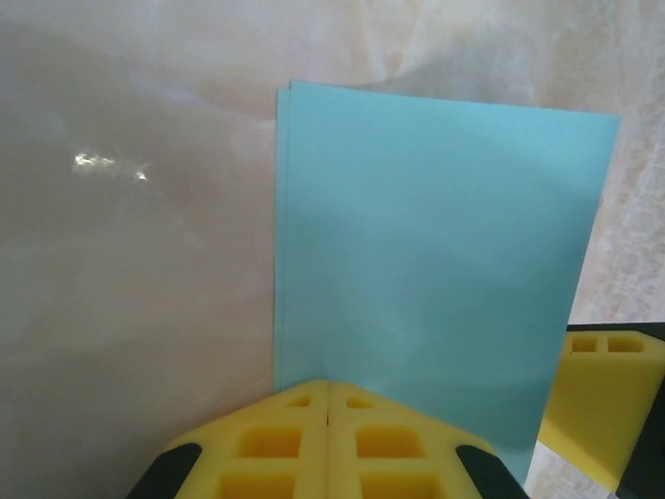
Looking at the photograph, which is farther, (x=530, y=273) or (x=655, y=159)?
(x=655, y=159)

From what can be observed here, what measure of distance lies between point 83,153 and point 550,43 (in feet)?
0.438

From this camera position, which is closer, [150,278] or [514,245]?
[150,278]

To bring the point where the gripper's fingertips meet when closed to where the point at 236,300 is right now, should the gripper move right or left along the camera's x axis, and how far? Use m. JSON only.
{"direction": "left", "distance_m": 0.017}

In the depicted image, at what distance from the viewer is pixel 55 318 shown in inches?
2.16

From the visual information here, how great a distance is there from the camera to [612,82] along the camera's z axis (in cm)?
16.6

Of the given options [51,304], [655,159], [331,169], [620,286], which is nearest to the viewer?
[51,304]

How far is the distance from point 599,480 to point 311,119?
0.153m

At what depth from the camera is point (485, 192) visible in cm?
8.8

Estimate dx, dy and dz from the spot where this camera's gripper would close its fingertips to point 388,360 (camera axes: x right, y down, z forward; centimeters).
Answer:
(1.3, -1.0, 0.0)

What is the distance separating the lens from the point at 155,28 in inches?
2.12

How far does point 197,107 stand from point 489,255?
69 mm

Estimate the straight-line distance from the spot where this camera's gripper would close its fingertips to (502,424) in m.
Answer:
0.051

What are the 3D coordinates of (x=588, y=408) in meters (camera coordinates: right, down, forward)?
(0.083, 0.049, 0.128)

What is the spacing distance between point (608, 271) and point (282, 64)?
0.246m

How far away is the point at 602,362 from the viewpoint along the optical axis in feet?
0.394

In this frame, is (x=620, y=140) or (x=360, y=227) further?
(x=620, y=140)

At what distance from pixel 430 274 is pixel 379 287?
13 mm

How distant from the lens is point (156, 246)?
0.202ft

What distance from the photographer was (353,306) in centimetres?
8.6

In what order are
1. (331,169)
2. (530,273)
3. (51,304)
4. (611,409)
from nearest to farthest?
1. (51,304)
2. (331,169)
3. (530,273)
4. (611,409)

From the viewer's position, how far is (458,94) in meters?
0.100

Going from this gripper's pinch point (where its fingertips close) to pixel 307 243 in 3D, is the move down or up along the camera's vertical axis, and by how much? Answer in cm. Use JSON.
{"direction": "up", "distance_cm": 3.6}

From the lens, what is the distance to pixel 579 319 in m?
0.221

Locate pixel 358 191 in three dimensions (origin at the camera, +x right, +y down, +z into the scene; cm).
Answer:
(0.6, -1.2, 8.0)

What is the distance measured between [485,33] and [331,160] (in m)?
0.060

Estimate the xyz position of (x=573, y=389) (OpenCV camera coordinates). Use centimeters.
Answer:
(7.8, 4.3, 12.8)
